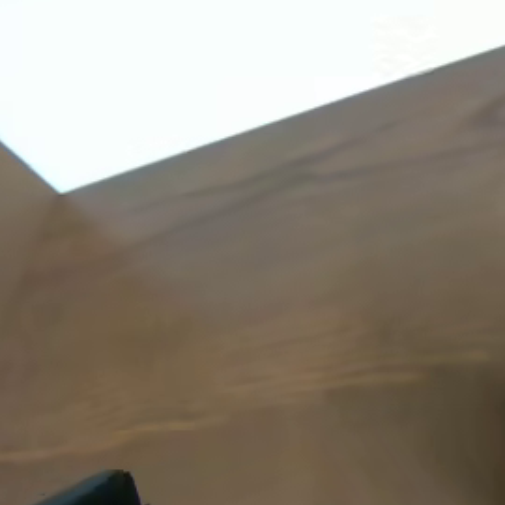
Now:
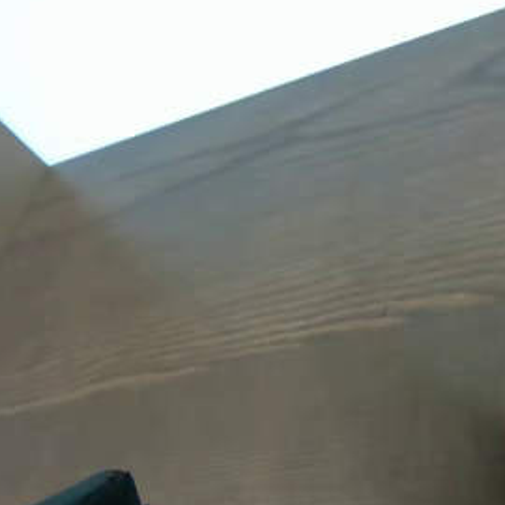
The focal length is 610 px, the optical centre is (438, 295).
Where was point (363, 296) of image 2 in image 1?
[383, 348]
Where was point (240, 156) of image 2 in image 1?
[254, 193]
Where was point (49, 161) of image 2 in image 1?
[60, 189]
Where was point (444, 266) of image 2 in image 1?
[461, 320]
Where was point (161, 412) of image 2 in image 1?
[189, 461]
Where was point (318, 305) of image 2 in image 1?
[339, 356]
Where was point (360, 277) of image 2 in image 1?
[378, 328]
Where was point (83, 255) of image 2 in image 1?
[102, 293]
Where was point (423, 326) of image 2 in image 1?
[443, 382]
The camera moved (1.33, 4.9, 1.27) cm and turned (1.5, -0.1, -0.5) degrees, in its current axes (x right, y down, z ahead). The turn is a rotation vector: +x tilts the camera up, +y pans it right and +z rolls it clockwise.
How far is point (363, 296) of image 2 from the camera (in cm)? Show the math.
Match in image 1: (383, 348)
Lens distortion: small
With the camera's turn undone = (383, 348) rotated by (-1.5, 0.1, 0.5) degrees = (383, 364)
Parallax in y = 364 - 296 = 68 px
Pixels from centre = 364 - 295 = 69 px
Depth = (focal length * move down - pixels from centre * move ahead) / parallax = (610 * 4.9 - 69 * 1.27) / 68 = (2989 - 87.63) / 68 = 2901.37 / 68 = 42.7 cm
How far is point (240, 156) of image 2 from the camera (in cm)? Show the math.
Match in image 1: (254, 193)
Lens distortion: small
With the camera's turn undone = (254, 193) rotated by (-1.5, 0.1, 0.5) degrees = (257, 208)
Parallax in y = 208 - 156 = 52 px
Pixels from centre = 208 - 295 = -87 px
Depth = (focal length * move down - pixels from centre * move ahead) / parallax = (610 * 4.9 - (-87) * 1.27) / 52 = (2989 - (-110.49)) / 52 = 3099.49 / 52 = 59.6 cm
